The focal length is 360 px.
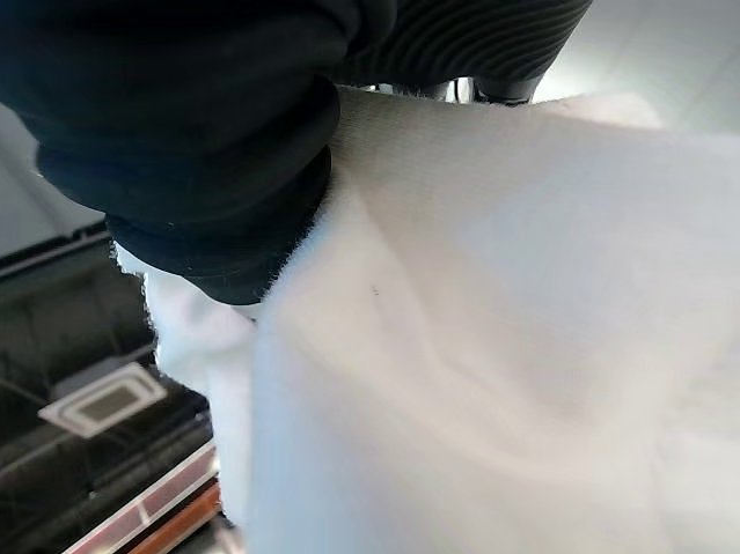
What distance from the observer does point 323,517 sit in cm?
7.3

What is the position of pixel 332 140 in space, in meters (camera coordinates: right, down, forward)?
(-0.009, -0.033, 0.089)

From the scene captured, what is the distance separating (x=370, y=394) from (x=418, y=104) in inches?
2.85

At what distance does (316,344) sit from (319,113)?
47 mm

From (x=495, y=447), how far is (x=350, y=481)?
34 millimetres

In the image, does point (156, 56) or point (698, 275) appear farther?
point (698, 275)

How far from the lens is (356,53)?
65 millimetres

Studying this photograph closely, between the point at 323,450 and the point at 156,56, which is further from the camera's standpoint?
the point at 323,450

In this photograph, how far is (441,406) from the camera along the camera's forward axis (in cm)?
8.4

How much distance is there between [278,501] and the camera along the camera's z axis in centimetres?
7.9

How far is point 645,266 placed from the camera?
0.327 feet

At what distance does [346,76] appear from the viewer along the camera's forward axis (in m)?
0.086

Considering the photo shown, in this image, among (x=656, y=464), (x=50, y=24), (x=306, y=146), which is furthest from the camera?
(x=656, y=464)

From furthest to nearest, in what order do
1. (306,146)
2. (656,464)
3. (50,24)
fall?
(656,464), (306,146), (50,24)

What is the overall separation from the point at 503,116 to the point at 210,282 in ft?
0.276

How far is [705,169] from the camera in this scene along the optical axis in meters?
0.105

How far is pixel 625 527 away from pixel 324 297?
88mm

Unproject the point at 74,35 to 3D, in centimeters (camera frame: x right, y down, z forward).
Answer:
(-3.2, -2.6, 3.8)

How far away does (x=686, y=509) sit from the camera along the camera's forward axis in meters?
0.091

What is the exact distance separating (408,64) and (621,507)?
11.4cm

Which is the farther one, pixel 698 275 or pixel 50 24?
pixel 698 275

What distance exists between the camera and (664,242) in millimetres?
102

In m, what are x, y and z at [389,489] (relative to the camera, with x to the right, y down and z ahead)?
(0.004, 0.046, 0.076)
